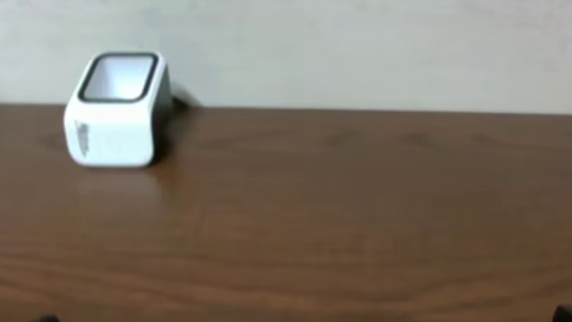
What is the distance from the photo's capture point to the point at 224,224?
1.331 ft

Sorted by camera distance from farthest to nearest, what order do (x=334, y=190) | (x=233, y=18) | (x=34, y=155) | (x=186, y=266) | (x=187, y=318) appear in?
(x=233, y=18), (x=34, y=155), (x=334, y=190), (x=186, y=266), (x=187, y=318)

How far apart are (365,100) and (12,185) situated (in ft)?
1.32

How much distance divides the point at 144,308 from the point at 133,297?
0.048 ft

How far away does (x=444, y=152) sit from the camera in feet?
1.67

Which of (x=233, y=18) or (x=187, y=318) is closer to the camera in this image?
(x=187, y=318)

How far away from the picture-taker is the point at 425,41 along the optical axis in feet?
1.82

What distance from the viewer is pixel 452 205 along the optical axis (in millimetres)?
421

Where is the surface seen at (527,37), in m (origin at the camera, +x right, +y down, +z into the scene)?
(0.276, -0.141, 0.543)

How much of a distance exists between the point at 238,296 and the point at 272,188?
0.14m

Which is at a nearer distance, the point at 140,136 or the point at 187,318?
the point at 187,318

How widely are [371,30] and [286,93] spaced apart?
0.422ft

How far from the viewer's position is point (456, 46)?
556 millimetres

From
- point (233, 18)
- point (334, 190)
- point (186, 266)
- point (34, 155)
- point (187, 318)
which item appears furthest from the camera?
point (233, 18)

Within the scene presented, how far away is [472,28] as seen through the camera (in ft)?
1.78

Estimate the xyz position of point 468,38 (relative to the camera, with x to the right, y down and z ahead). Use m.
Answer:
(0.211, -0.140, 0.550)

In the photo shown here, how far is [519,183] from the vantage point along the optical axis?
0.45 metres

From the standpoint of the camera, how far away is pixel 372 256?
0.36 meters

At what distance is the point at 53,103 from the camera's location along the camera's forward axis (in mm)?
642

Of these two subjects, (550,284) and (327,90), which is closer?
(550,284)

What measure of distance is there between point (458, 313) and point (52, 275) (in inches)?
11.50

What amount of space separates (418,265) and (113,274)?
22.8 cm

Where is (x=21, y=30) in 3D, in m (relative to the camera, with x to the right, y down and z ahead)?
(-0.324, -0.160, 0.597)
